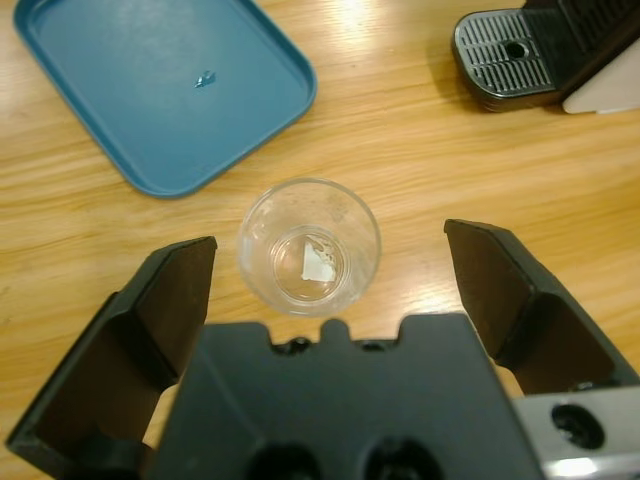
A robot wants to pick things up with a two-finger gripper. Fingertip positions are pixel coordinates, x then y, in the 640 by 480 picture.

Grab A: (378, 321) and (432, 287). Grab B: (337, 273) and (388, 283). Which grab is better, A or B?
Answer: B

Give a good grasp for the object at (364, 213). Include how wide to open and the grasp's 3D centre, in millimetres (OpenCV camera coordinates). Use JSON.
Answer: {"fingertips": [[345, 250], [390, 258]], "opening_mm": 36, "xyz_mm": [32, -4, 231]}

